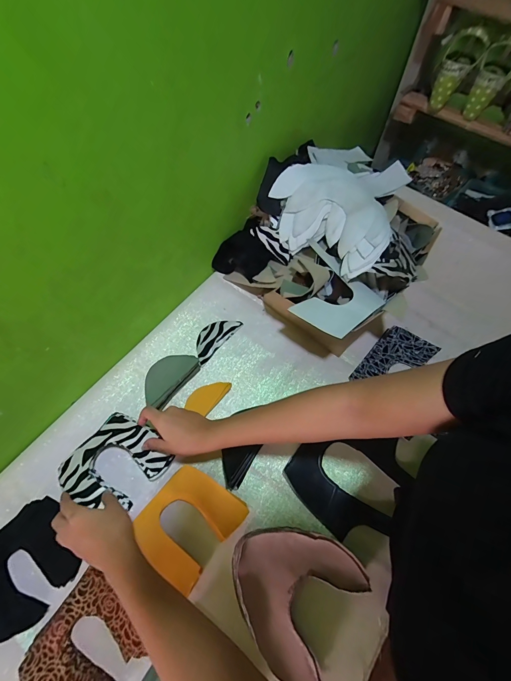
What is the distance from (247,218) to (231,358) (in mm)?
299

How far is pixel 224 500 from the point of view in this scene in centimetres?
48.2

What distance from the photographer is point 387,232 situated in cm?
58.4

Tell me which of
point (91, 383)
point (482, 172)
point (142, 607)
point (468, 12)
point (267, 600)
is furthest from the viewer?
point (482, 172)

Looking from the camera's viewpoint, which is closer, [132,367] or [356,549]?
[356,549]

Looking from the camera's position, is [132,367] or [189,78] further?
[132,367]

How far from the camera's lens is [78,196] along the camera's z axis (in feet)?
1.19

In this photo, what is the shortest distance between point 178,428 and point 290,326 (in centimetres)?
30.0

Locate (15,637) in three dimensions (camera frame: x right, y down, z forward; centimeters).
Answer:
(-32.7, 40.4, 42.7)

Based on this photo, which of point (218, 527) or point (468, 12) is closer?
point (218, 527)

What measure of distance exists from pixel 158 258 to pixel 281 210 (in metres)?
0.27

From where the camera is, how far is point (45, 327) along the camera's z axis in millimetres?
424

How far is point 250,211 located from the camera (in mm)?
653

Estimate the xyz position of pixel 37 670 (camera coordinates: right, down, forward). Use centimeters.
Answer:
(-27.2, 41.1, 39.1)

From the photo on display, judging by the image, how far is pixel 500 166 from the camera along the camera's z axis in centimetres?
106.2

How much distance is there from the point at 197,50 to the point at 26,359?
0.47 m

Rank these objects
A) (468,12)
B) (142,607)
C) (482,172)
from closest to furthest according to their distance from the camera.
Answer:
(142,607)
(468,12)
(482,172)

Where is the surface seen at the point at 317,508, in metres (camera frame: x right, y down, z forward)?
(0.100, 0.268, 0.501)

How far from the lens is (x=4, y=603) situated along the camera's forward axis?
42.7 centimetres

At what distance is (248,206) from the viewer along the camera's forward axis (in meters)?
0.64

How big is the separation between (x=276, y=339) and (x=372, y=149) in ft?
3.44

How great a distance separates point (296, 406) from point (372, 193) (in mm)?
490

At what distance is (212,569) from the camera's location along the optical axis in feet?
1.55
